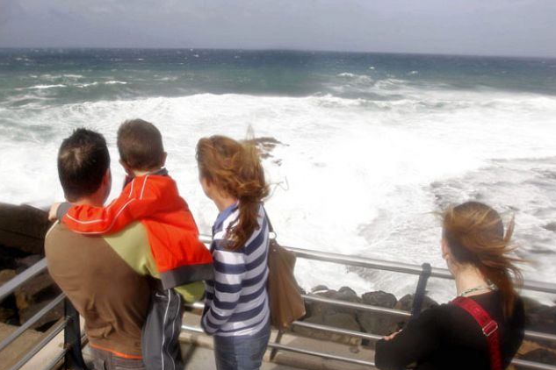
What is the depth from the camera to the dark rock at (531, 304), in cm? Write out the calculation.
Edges: (520, 297), (544, 306)
True span parallel to the image plane ≈ 37.7 cm
Span in the image = sqrt((544 - 520)^2 + (306 - 297)^2) = 26 px
Focal length ≈ 450 px
Depth = focal length * true span / span in the image = 450 * 37.7 / 26 = 652.5 cm
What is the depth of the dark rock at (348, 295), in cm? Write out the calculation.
Edges: (337, 293), (360, 297)
True span parallel to the image plane ≈ 33.7 cm
Span in the image = sqrt((360 - 337)^2 + (297 - 293)^2) = 23 px
Depth = focal length * true span / span in the image = 450 * 33.7 / 23 = 659.3 cm
